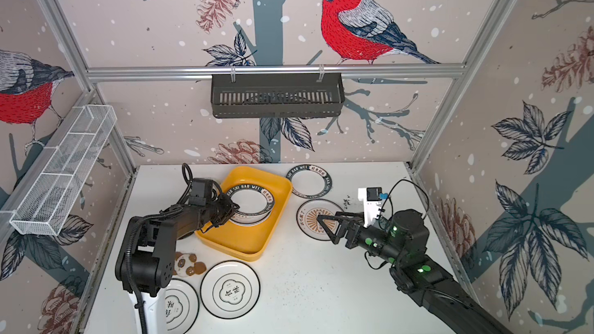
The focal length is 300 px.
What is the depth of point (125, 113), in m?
1.073
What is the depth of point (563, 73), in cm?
63.7
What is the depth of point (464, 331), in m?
0.556
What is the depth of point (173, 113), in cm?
108.9
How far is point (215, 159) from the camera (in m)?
1.251
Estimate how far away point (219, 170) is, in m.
1.201
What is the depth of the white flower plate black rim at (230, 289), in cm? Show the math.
Real size ≈ 17.3 cm
Edge pixels: (209, 310), (251, 268)
Size in the image = √((251 − 209)² + (310 − 268)²) = 59 px
Depth = focal length × real size ÷ size in the image = 300 × 17.3 ÷ 59 = 88.0 cm
